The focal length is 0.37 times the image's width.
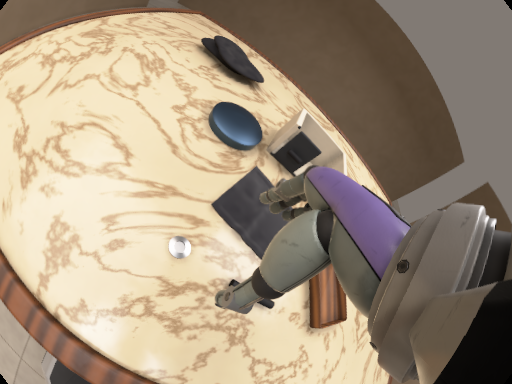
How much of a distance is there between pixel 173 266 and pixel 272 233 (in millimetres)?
227

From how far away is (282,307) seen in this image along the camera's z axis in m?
0.35

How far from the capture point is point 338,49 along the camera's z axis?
273.7 cm

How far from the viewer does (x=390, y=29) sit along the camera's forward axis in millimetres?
1973

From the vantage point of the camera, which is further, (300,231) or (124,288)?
(124,288)

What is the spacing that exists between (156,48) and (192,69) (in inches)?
6.64

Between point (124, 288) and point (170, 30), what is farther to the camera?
point (170, 30)

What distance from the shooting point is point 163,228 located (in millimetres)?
283

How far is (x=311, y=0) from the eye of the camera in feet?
7.15

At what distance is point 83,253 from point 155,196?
0.16 meters

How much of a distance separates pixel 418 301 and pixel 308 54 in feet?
13.96

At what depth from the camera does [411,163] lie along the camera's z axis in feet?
11.79

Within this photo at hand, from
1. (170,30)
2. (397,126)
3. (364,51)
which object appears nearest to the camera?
(170,30)

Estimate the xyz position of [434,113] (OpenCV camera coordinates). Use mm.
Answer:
(3957, -1740, 2586)

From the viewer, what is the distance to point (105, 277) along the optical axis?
0.19 meters

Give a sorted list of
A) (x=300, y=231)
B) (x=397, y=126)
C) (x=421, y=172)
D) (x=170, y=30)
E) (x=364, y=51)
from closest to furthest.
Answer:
(x=300, y=231)
(x=170, y=30)
(x=364, y=51)
(x=397, y=126)
(x=421, y=172)

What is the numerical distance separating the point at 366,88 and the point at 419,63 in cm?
141.8

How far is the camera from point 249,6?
102.36 inches

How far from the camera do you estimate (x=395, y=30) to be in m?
1.93

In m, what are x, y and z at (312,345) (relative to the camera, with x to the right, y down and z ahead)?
(0.137, 0.373, 0.339)

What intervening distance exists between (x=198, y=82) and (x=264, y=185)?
1.251 ft

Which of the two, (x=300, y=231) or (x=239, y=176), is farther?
(x=239, y=176)

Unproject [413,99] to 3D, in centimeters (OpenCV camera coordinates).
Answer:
(334.7, -196.5, 268.1)
